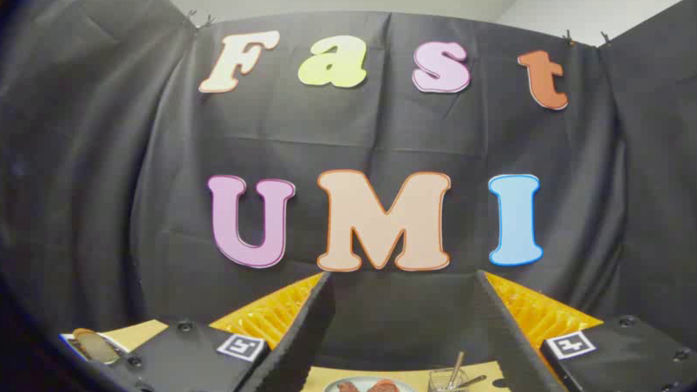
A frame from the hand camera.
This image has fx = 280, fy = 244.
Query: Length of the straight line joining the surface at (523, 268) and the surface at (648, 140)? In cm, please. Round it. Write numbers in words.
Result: sixty-two centimetres
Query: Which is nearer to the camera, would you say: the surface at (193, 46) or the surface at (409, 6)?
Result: the surface at (193, 46)
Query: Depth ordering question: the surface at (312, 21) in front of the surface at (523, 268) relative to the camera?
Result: no
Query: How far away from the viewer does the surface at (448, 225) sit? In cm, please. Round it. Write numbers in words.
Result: sixty-nine centimetres
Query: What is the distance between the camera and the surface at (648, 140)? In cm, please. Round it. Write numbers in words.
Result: forty-seven centimetres
